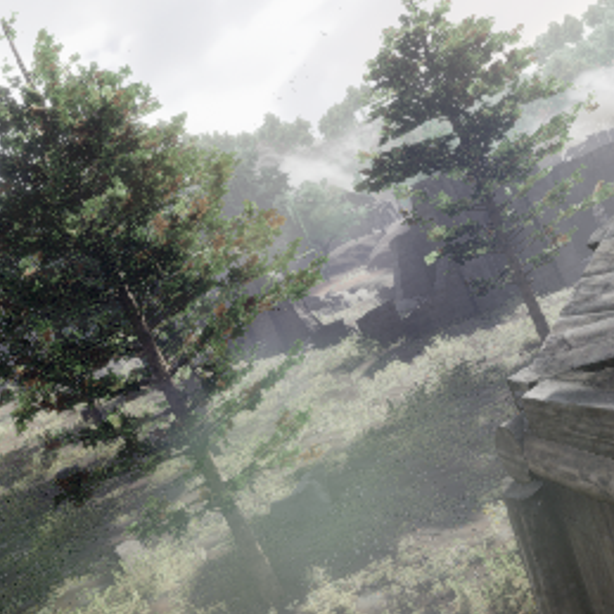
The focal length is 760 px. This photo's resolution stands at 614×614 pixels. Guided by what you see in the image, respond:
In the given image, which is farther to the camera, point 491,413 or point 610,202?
point 610,202

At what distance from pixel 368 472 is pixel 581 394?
1130 centimetres

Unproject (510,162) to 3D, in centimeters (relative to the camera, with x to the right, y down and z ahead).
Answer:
(512, -368, 1949)

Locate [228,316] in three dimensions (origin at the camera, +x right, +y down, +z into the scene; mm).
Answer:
(-1095, 126, 10299)

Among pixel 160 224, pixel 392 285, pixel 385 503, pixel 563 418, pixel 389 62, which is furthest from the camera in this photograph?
pixel 392 285

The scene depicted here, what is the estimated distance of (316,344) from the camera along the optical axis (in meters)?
35.2

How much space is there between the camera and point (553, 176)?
40641mm

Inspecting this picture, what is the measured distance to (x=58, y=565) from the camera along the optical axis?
16613mm

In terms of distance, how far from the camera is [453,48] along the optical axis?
70.7 ft

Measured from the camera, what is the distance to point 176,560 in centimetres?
1421

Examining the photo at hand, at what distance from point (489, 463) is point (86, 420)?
2267 cm

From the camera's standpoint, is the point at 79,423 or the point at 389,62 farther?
the point at 79,423

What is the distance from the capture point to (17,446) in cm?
3361

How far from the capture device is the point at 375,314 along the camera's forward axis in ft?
97.8

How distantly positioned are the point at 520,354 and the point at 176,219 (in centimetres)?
1492

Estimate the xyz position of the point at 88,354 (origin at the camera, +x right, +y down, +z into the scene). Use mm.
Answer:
(-3427, 736, 11679)

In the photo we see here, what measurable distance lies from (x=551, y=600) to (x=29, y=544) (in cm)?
1547

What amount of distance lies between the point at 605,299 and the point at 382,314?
2309cm

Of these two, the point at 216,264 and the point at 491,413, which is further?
the point at 491,413

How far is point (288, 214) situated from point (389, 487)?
48074 mm

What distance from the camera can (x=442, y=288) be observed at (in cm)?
3140

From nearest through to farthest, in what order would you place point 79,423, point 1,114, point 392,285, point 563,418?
point 563,418
point 1,114
point 79,423
point 392,285

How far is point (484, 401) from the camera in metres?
19.2
